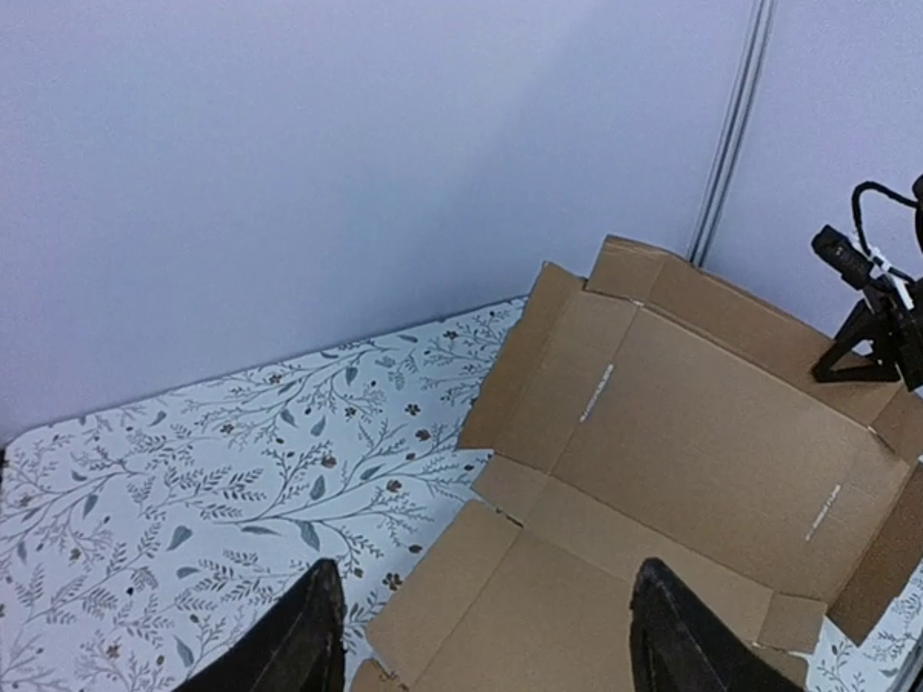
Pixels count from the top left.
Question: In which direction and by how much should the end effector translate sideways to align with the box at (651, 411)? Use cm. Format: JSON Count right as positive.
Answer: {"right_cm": 14.5}

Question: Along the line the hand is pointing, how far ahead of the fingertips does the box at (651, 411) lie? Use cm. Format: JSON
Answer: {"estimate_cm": 31.2}

